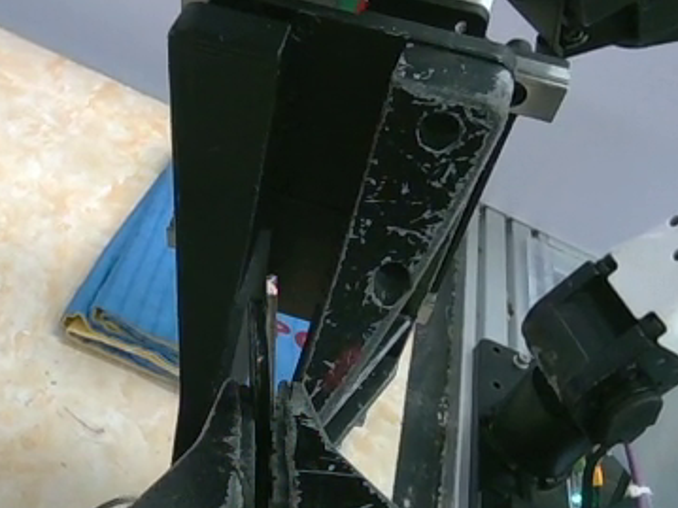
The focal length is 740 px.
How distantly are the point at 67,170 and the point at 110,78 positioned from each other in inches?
6.07

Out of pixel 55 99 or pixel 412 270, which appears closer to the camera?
pixel 412 270

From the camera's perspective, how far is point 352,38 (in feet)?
0.461

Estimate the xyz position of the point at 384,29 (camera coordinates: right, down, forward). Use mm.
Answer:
(8, -41, 138)

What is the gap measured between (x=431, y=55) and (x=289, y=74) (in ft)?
0.088

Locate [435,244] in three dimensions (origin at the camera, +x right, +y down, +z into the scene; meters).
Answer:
(0.019, -0.002, 0.149)

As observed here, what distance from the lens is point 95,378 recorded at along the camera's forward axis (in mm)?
421

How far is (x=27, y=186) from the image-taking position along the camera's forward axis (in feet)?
1.694

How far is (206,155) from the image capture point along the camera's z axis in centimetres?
14.8

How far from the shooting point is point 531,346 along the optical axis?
1.500 ft

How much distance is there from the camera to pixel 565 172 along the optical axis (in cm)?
74.2

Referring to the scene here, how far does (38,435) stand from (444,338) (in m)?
0.345

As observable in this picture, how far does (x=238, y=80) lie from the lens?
0.139 meters

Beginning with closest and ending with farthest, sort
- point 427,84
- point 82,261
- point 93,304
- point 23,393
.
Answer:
point 427,84 < point 23,393 < point 93,304 < point 82,261

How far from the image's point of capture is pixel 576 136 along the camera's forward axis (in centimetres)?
71.8

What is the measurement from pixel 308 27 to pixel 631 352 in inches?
12.96

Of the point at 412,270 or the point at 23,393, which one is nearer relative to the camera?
the point at 412,270

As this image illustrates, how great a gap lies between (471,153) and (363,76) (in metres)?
0.025

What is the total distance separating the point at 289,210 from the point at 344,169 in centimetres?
1.7

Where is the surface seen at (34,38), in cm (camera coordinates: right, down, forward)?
(-30.5, -21.6, 72.7)

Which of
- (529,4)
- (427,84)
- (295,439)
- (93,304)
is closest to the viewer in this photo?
(295,439)

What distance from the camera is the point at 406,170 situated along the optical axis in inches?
5.59

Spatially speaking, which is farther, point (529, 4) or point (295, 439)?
point (529, 4)
